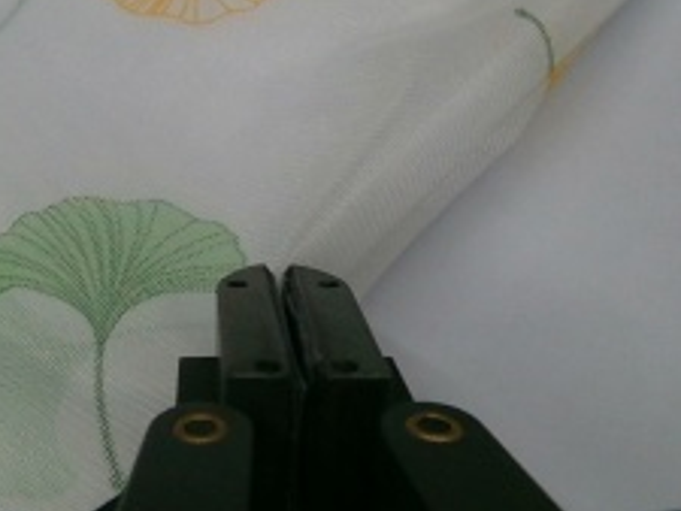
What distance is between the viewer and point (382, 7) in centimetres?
18.0

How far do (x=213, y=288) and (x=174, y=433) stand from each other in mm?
62

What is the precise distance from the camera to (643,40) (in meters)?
0.20

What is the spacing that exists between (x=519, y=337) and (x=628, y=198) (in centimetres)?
4.9

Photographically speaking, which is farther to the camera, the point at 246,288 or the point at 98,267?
the point at 98,267

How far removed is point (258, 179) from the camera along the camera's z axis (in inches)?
5.68

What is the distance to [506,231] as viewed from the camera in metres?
0.16

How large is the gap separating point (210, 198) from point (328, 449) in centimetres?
7.7

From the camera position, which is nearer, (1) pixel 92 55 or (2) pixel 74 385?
(2) pixel 74 385

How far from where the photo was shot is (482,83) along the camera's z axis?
169 mm

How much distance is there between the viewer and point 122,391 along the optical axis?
10.8cm

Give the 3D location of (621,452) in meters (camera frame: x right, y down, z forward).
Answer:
(0.054, 0.039, 0.138)

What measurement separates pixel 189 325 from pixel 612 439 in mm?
86

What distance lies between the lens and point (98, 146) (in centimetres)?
14.6

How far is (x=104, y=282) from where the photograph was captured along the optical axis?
12.0 cm

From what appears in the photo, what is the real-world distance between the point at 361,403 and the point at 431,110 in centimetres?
10.0

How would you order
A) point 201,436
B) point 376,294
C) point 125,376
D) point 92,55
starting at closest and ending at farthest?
point 201,436, point 125,376, point 376,294, point 92,55

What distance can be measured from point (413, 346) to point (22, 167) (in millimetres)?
93

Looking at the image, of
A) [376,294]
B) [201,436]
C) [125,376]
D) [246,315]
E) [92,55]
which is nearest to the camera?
[201,436]

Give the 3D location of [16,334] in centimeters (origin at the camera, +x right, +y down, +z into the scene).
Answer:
(-5.9, 1.4, 11.2)

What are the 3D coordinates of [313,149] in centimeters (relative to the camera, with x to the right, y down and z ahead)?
(-0.7, -2.4, 15.0)

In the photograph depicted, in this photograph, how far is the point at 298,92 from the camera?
0.16 meters

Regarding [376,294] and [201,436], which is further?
[376,294]
